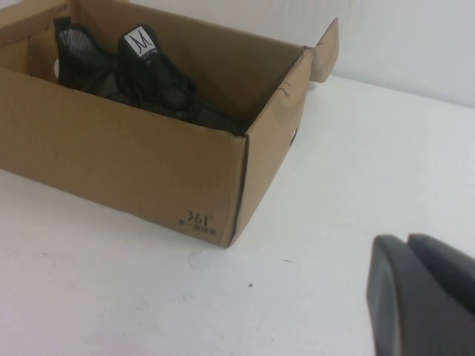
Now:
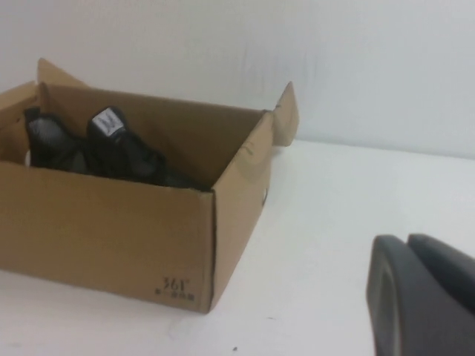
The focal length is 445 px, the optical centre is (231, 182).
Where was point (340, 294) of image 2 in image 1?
[357, 243]
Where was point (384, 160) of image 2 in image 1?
[419, 107]
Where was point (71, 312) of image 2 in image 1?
[97, 233]
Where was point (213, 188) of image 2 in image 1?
[247, 132]
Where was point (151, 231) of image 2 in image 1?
[180, 167]
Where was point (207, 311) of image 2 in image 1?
[227, 246]
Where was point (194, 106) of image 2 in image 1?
[231, 32]
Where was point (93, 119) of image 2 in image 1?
[125, 37]
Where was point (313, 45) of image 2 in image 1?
out of view
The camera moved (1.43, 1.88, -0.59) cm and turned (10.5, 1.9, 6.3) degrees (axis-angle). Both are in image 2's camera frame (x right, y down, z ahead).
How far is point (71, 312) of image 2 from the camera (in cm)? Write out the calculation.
In image 1: (97, 233)
Lens distortion: small
Without the rotation = (97, 233) rotated by (-10.5, -1.9, -6.3) degrees = (86, 336)
Parallax in y = 336 − 312 = 24 px
Pixels from centre = 336 − 182 = 154 px
Depth = (focal length × move down − pixels from centre × move ahead) / parallax = (445 × 1.88 − 154 × (-0.59)) / 24 = (836.6 − (-90.86)) / 24 = 927.46 / 24 = 38.6 cm
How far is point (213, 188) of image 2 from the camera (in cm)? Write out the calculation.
In image 1: (247, 132)
Lens distortion: small
Without the rotation = (247, 132) rotated by (-10.5, -1.9, -6.3) degrees = (231, 213)
Parallax in y = 213 − 188 = 25 px
Pixels from centre = 213 − 182 = 31 px
Depth = (focal length × move down − pixels from centre × move ahead) / parallax = (445 × 1.88 − 31 × (-0.59)) / 25 = (836.6 − (-18.29)) / 25 = 854.89 / 25 = 34.2 cm
